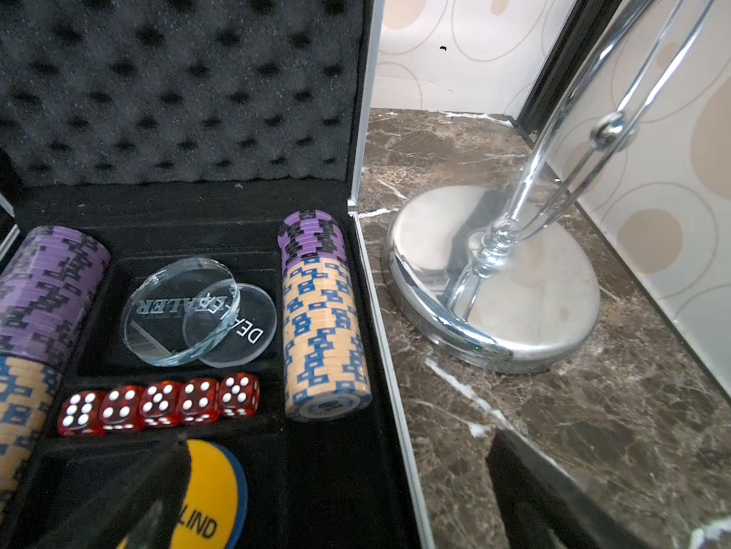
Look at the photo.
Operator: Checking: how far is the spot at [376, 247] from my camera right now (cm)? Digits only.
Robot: 24.1
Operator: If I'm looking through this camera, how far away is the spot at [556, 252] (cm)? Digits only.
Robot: 23.0
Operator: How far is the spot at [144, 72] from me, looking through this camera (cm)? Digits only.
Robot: 13.9
